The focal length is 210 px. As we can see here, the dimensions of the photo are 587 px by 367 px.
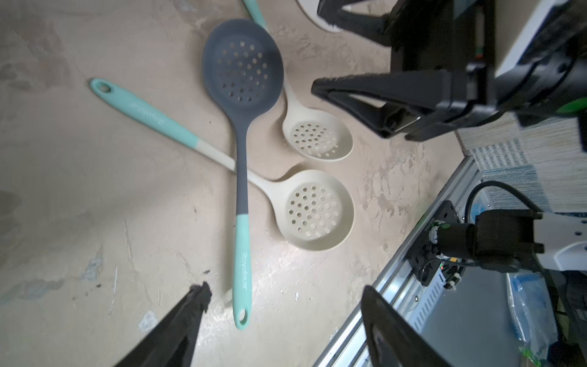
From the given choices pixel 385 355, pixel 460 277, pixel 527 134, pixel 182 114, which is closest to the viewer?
pixel 385 355

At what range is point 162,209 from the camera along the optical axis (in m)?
0.22

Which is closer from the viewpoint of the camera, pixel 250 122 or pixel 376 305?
pixel 376 305

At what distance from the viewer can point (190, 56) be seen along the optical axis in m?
0.26

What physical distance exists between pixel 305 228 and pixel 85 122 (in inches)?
10.21

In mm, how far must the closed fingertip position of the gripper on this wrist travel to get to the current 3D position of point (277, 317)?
201

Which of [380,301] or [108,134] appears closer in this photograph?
[380,301]

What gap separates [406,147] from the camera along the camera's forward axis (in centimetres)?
44.0

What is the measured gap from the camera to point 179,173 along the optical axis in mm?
233

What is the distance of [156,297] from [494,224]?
48.2 cm

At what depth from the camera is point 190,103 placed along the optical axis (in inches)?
9.88

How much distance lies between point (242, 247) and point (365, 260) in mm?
221

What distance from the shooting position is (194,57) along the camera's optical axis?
262 mm

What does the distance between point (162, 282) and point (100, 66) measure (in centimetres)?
22.0

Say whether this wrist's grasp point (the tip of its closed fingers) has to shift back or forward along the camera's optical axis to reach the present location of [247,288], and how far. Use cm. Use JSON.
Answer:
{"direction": "forward", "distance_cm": 12.3}

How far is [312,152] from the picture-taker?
0.28 meters

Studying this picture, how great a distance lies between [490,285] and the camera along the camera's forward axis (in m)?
0.50

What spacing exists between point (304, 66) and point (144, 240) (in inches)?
12.73

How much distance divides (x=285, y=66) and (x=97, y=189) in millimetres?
285

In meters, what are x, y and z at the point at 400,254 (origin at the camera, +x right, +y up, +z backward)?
(0.215, -0.132, -0.378)

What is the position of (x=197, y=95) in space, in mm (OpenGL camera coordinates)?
(-107, 97, -256)

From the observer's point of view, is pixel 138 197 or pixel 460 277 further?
pixel 460 277

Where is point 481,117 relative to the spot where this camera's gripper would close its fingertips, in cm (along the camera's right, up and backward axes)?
(12.0, 8.5, -2.9)

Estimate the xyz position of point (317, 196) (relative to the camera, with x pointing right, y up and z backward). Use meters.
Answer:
(0.046, -0.024, -0.285)

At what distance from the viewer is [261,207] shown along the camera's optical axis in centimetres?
27.2

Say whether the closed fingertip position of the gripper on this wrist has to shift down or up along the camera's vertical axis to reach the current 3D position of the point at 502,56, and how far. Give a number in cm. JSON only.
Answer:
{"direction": "up", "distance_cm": 11.7}

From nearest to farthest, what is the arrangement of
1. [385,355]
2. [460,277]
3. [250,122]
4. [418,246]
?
[385,355] → [250,122] → [418,246] → [460,277]
